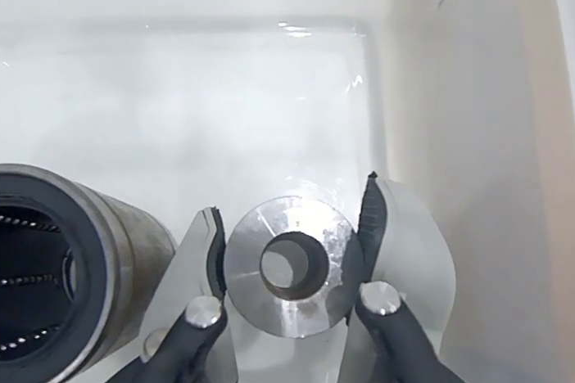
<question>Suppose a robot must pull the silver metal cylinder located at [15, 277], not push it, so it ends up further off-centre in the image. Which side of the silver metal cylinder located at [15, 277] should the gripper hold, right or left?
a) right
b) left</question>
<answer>b)</answer>
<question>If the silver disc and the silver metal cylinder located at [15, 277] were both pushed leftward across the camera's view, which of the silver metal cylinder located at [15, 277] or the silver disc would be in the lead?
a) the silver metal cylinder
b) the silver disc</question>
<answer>a)</answer>
